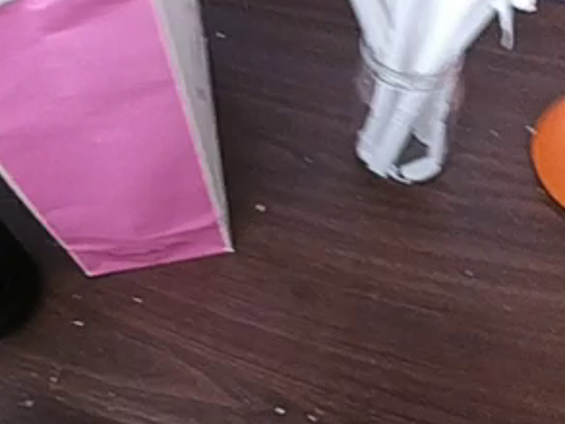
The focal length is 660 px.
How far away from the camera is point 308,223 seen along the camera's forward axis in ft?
1.578

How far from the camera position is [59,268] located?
48.1cm

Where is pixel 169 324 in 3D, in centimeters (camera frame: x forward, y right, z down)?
(45.4, -8.0, 7.9)

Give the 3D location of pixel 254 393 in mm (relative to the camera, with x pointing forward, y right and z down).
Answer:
(427, -19, 121)

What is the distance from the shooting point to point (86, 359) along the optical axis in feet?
1.466

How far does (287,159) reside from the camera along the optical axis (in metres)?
0.507

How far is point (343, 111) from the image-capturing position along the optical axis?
20.63 inches

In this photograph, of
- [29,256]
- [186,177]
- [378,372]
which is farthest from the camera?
[29,256]

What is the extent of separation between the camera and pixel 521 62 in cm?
53.2

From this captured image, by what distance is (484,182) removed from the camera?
48.4 cm

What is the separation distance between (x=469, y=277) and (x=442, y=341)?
5.1 cm

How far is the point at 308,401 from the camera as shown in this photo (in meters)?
0.422

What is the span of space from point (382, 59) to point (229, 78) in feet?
0.646

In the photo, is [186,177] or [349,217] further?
[349,217]

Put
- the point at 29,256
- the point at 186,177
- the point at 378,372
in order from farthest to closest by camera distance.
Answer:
the point at 29,256 → the point at 378,372 → the point at 186,177

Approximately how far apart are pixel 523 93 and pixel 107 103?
358mm

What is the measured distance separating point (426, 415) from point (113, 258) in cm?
24.1

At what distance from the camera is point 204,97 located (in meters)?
0.403

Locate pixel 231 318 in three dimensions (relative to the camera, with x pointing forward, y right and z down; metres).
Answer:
(0.453, -0.036, 0.074)

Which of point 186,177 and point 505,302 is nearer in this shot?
point 186,177

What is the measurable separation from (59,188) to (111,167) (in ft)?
0.117

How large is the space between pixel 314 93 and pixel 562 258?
23.6 centimetres
